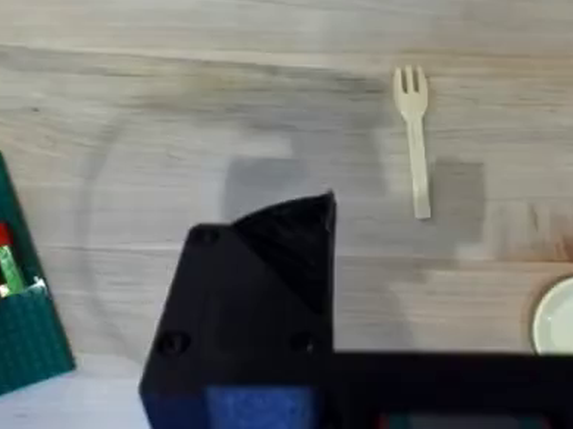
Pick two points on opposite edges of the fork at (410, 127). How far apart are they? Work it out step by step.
True span ≈ 10.7 cm
Edge pixels: (409, 65), (413, 209)
Apparent span = √((413 - 409)² + (209 - 65)²) = 144 px
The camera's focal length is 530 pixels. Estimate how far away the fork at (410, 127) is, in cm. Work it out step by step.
Depth = focal length · true span / apparent span = 530 · 10.7 / 144 = 39.4 cm
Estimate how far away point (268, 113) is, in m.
0.387
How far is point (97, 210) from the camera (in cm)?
37.4
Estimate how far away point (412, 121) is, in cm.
39.5
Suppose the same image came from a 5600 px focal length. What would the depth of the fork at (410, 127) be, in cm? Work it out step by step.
Depth = focal length · true span / apparent span = 5600 · 10.7 / 144 = 416.1 cm
